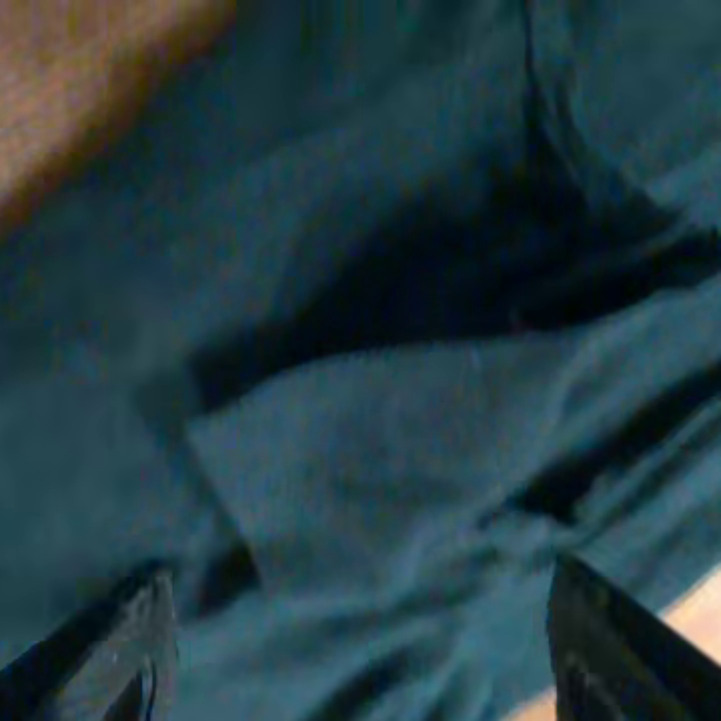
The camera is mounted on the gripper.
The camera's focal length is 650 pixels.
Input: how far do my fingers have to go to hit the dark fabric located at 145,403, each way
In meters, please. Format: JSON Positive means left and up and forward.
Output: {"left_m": 0.042, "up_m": 0.009, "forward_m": 0.039}
